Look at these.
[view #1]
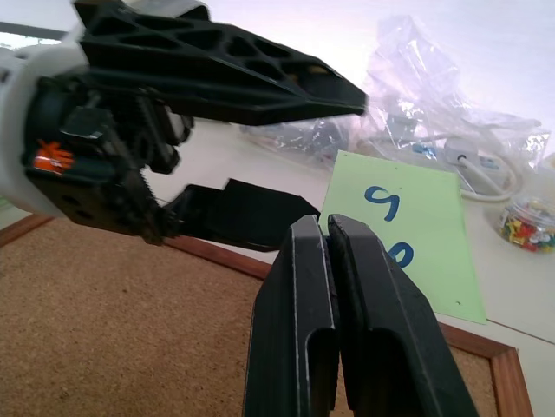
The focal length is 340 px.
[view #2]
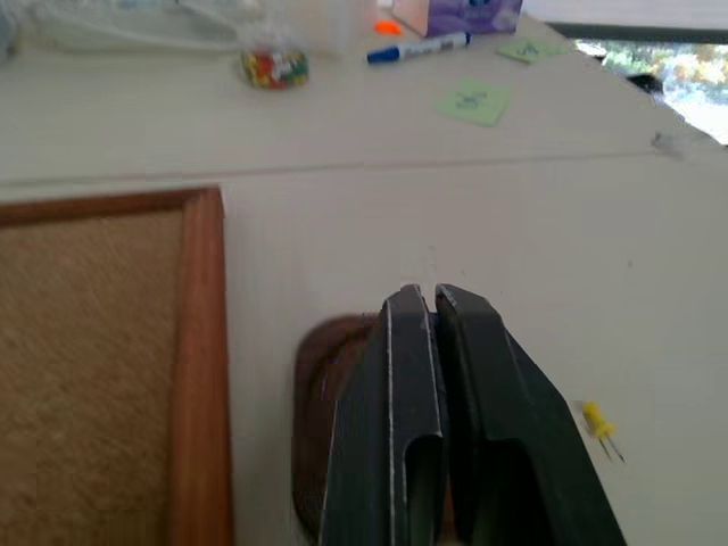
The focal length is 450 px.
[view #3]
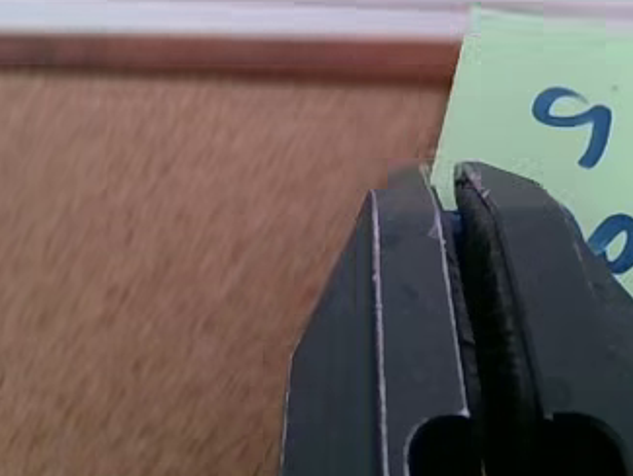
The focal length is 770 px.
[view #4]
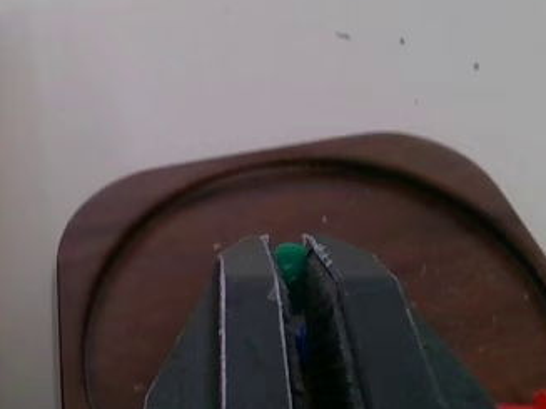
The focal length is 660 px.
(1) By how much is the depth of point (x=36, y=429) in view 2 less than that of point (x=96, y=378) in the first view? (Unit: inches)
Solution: 1.6 in.
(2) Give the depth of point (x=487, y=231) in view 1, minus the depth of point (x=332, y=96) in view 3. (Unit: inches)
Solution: 7.3 in.
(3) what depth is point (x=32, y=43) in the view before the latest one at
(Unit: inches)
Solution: About 9.0 in.
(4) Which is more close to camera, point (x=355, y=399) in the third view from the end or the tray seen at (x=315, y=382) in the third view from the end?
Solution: Point (x=355, y=399) in the third view from the end.
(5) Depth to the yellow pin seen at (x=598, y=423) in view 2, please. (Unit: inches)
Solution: About 6.8 in.
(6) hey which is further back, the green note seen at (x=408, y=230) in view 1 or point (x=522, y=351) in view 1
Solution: Point (x=522, y=351) in view 1.
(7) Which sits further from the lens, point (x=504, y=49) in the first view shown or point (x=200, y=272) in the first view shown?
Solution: Point (x=504, y=49) in the first view shown.
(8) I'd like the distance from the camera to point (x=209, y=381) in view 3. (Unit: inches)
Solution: About 5.4 in.
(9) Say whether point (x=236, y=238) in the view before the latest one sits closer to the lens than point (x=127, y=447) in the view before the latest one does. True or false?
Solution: False.
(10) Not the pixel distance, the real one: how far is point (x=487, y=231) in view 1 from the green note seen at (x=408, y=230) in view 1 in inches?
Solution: About 12.5 in.
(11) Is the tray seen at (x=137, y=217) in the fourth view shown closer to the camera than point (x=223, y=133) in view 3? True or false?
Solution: True.
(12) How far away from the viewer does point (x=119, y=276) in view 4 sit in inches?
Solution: About 5.0 in.
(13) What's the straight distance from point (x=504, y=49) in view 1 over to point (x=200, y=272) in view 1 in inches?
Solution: About 20.2 in.
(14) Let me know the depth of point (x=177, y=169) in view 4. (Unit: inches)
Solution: About 5.7 in.
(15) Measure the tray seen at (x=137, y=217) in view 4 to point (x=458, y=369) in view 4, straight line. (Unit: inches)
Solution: About 3.2 in.
